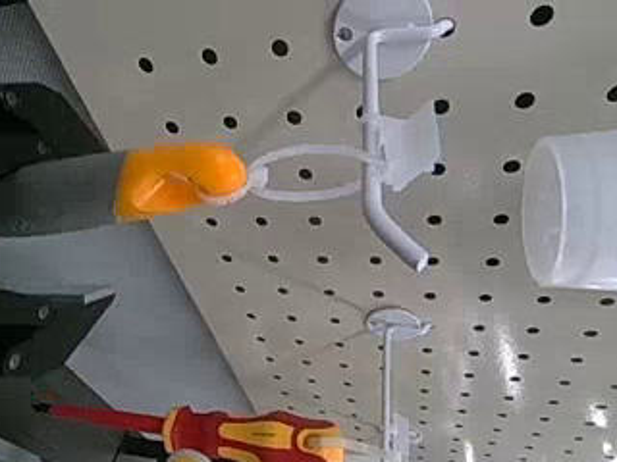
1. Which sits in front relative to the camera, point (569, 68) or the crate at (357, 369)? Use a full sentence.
There isn't a crate in this view.
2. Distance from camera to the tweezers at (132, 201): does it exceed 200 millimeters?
No tweezers in view, so I can't say.
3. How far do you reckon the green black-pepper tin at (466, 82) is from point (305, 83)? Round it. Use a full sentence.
No green black-pepper tin in view, so I can't say.
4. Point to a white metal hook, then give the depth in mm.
(373, 164), 92 millimeters
